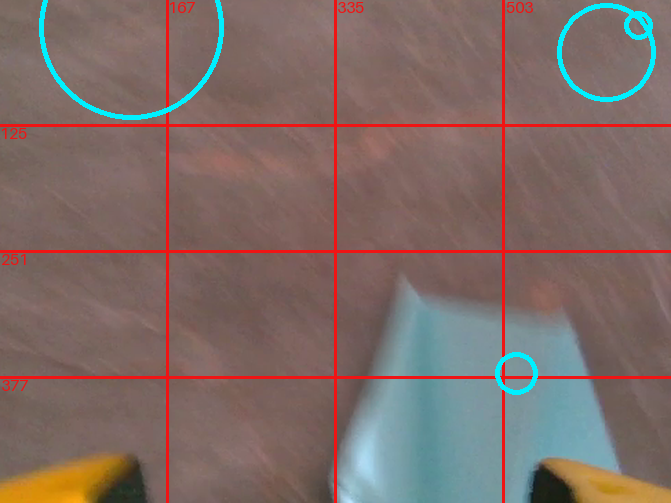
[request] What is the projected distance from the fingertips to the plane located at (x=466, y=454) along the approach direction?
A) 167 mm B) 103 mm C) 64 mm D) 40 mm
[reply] B
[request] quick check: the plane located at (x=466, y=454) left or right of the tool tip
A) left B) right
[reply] B
